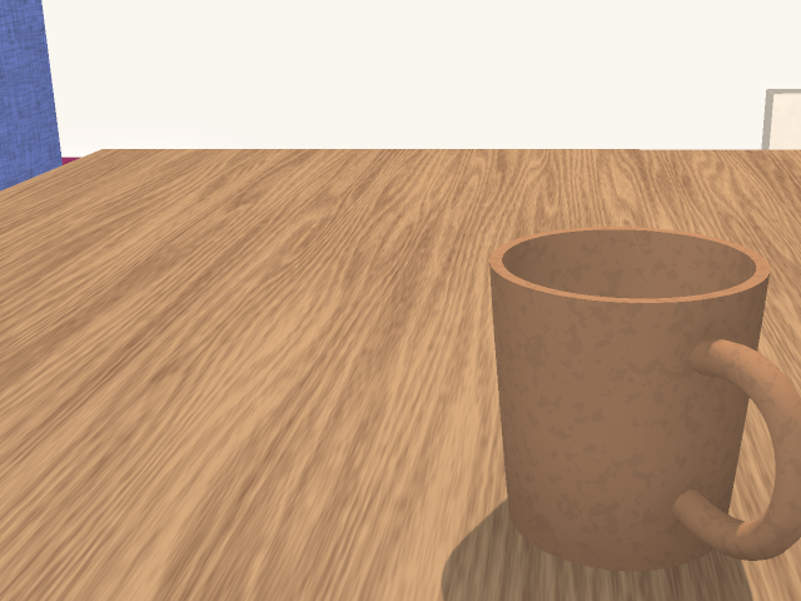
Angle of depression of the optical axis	18°
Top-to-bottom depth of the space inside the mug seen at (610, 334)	7.9 centimetres
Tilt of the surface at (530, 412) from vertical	4°
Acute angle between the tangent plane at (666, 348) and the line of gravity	4°
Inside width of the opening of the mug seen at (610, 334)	7.2 centimetres
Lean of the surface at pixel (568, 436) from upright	4°
